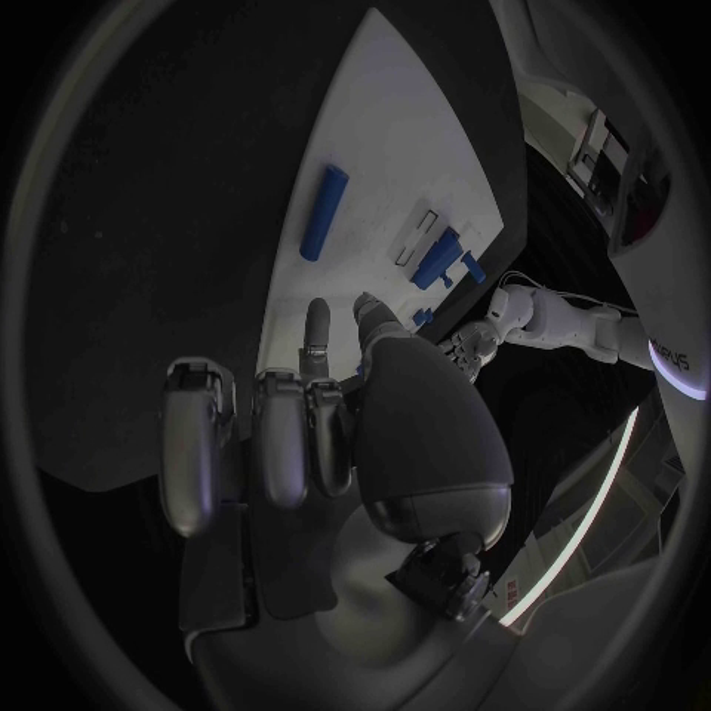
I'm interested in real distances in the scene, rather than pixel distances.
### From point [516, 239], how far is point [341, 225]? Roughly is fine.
55 centimeters

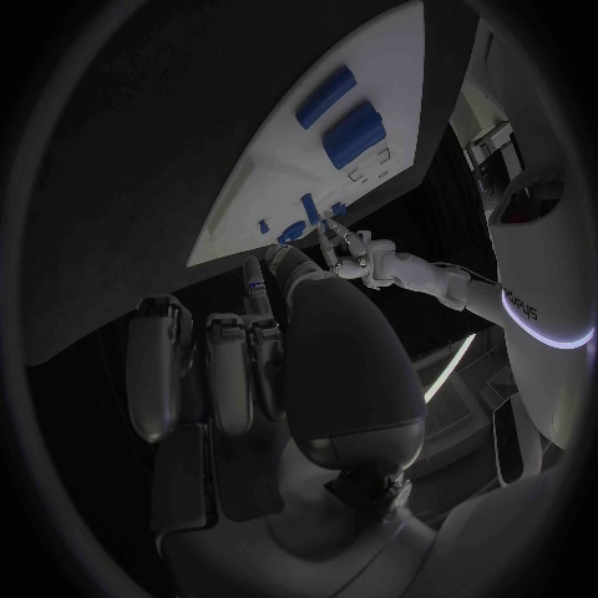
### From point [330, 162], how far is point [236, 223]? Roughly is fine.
14 centimeters

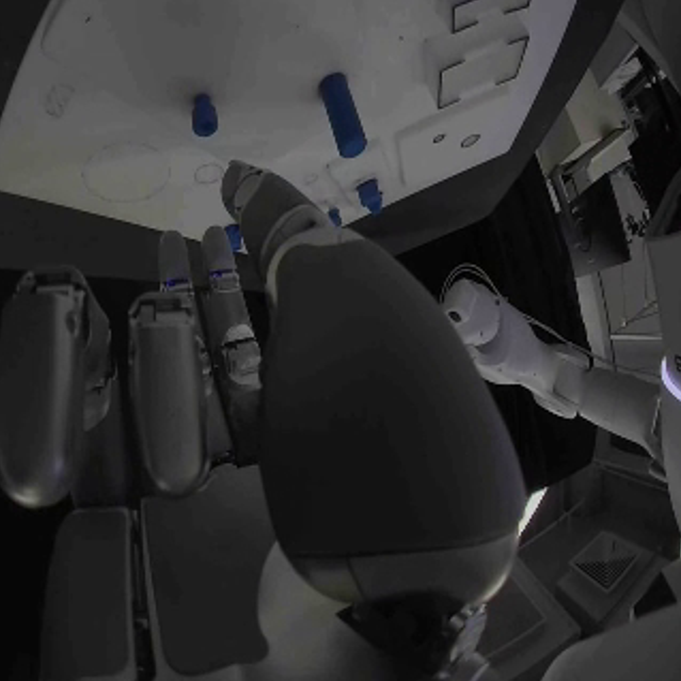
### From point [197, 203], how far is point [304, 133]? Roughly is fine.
11 centimeters

